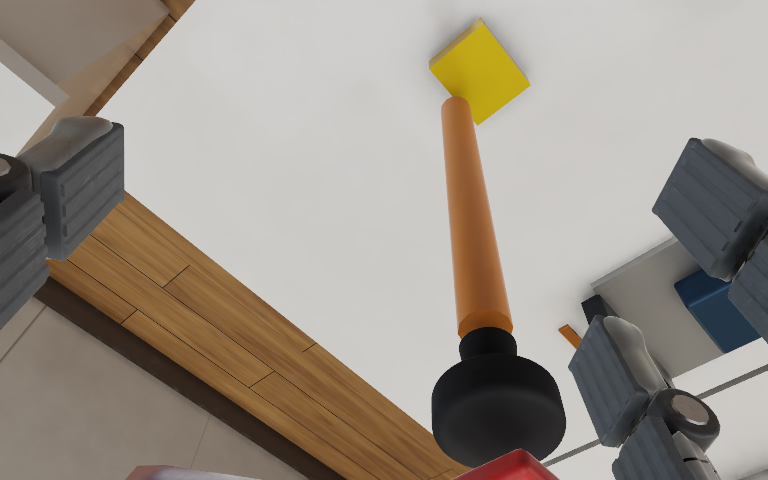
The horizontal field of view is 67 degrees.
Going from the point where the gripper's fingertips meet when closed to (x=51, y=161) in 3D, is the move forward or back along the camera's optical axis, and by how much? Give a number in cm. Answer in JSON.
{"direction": "back", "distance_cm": 3.5}

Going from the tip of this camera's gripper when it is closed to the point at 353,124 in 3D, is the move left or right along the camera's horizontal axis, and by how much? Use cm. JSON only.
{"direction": "left", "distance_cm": 2.6}

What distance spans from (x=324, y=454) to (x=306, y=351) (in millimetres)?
519

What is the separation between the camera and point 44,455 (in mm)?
1428

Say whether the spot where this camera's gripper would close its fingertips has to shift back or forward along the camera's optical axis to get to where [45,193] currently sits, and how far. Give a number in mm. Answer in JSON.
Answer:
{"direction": "back", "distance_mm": 36}

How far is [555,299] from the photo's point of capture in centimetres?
57.5

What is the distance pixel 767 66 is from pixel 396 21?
0.284 meters

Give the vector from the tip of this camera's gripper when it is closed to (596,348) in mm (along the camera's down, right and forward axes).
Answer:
(36, 58, 11)

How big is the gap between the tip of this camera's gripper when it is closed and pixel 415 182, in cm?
36.7

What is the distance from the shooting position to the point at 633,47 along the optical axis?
436 mm

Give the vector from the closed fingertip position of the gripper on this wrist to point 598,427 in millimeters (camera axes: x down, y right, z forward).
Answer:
(55, 55, 2)

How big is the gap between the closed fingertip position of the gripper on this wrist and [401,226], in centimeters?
39.0

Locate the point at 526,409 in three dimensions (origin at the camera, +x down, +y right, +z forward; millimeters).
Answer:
(53, 45, 181)

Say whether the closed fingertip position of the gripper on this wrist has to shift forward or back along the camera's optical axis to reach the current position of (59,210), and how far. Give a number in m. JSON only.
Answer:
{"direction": "back", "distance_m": 0.034}

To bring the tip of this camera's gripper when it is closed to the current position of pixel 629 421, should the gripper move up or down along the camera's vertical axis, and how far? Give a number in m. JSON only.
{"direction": "down", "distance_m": 0.051}

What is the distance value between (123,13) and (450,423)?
45.87 inches

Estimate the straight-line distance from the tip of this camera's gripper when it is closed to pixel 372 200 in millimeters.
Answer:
377

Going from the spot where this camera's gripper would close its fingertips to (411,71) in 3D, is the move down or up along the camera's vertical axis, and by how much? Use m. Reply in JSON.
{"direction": "up", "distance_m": 0.126}

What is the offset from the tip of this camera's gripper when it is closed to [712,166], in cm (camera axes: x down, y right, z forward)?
(-0.9, 7.0, -2.3)

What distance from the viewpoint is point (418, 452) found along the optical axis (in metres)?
2.066
